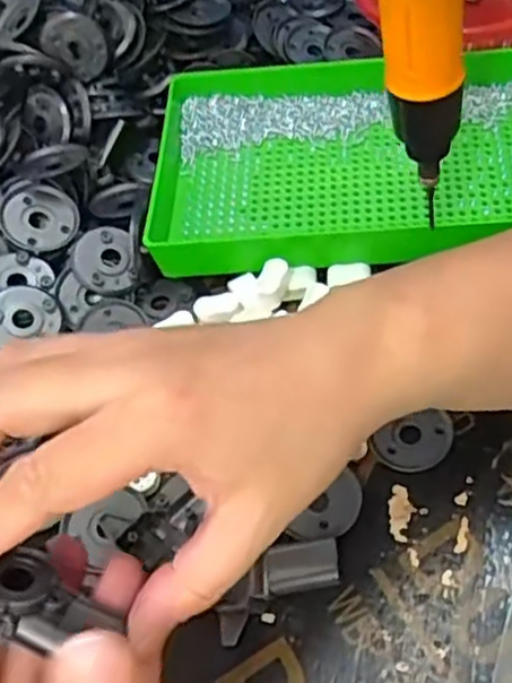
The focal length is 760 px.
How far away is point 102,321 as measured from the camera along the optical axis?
0.452 meters

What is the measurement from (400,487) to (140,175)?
0.269 metres

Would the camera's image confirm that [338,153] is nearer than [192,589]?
No

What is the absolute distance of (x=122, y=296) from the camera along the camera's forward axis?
456 mm

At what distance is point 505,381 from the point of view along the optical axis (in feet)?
1.019

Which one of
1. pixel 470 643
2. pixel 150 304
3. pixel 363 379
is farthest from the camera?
pixel 150 304

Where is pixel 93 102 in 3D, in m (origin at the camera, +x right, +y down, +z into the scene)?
(-0.100, -0.150, 0.500)

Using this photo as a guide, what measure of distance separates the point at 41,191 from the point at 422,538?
0.979 ft

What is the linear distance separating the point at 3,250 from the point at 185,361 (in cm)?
25.5

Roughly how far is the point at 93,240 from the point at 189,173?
0.085 metres

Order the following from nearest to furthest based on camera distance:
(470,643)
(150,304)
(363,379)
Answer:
(363,379) → (470,643) → (150,304)

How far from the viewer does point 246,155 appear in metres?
0.503

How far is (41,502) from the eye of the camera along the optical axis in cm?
23.0

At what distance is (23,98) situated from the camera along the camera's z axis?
506 mm

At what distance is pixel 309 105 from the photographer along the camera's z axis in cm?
50.9

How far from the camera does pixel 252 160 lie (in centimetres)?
50.0

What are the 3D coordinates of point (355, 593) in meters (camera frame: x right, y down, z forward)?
(0.047, 0.118, 0.350)

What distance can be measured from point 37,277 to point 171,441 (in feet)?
0.839

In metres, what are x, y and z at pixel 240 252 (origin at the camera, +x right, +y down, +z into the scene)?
(-0.007, -0.050, 0.436)

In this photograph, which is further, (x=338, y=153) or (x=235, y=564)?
(x=338, y=153)

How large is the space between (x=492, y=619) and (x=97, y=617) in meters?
0.178

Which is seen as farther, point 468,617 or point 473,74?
point 473,74

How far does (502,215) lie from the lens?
43.6 cm
